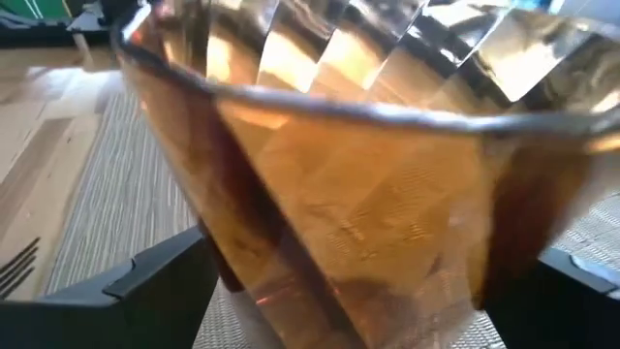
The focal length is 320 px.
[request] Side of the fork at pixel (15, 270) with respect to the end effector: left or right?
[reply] left
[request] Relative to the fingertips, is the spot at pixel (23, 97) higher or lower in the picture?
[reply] higher
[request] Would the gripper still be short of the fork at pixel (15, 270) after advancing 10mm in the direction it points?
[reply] yes
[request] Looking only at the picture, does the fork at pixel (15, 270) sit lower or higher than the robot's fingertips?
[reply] lower
